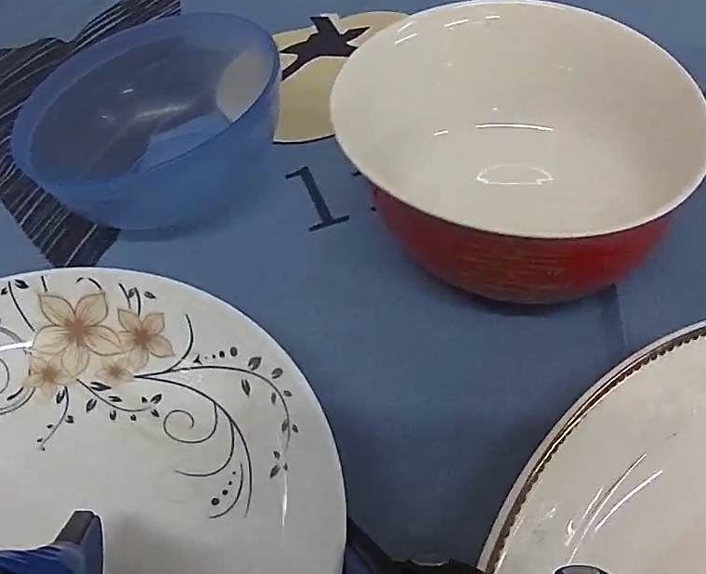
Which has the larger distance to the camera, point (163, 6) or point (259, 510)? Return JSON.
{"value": "point (163, 6)"}
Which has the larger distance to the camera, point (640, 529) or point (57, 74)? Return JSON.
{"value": "point (57, 74)"}
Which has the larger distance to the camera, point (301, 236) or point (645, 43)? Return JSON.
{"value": "point (301, 236)"}
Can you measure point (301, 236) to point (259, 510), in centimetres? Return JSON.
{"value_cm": 11.9}
